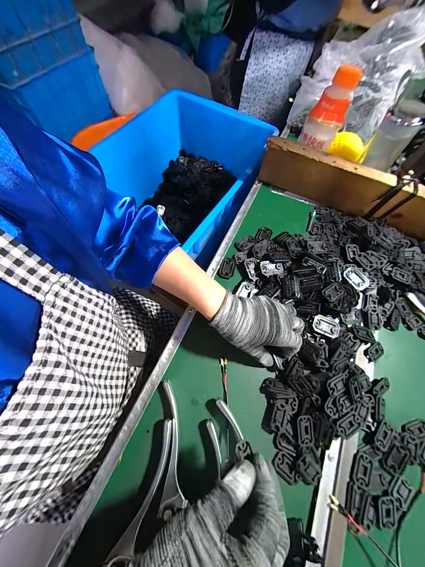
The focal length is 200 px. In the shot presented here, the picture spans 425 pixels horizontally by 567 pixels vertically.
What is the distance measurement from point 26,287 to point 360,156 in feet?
1.894

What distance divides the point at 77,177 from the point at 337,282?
0.399 m

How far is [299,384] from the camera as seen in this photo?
0.969ft

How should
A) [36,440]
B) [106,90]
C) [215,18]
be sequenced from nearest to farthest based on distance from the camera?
[36,440] → [106,90] → [215,18]

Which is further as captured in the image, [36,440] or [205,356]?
[205,356]

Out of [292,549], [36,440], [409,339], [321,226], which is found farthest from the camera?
[321,226]

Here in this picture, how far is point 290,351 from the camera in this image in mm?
299

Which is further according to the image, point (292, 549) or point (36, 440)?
point (292, 549)

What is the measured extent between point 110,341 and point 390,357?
443mm

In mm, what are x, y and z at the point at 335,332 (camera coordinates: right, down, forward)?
(199, 79, 327)

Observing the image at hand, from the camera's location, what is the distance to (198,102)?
25.28 inches

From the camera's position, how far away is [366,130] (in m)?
0.573

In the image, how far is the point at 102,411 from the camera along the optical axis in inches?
8.19

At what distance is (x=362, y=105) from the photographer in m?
0.520

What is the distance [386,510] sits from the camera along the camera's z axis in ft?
0.834

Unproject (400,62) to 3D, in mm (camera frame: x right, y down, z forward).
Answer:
(460, -541, 495)

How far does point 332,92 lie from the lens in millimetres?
352

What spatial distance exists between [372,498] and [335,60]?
3.025ft

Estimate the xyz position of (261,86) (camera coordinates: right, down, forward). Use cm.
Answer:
(16.7, -66.9, 68.7)

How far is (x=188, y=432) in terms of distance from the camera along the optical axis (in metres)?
0.283

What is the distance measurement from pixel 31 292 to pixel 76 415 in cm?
11.3

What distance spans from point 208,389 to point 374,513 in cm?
25.5
